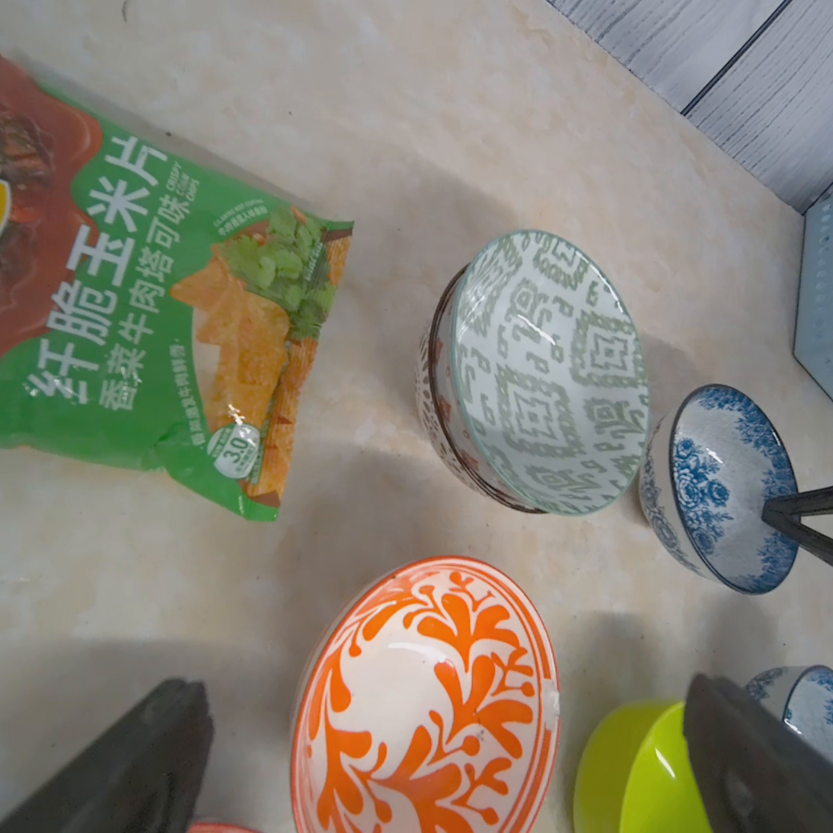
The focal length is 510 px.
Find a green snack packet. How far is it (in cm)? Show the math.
Pixel: (79, 298)
Edges: (12, 446), (101, 115)
Size in pixels = √((101 − 12)² + (446 − 115)²) = 343 px
True size ≈ 10.8 cm
Distance = focal length × true size / size in pixels = 510 × 10.8 / 343 = 16.1 cm
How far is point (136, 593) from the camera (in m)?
0.189
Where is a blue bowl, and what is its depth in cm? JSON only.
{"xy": [713, 469], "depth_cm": 32.5}
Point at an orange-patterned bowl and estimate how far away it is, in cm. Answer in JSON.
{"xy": [424, 739], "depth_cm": 22.4}
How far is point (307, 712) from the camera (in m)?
0.167
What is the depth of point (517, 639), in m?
0.220
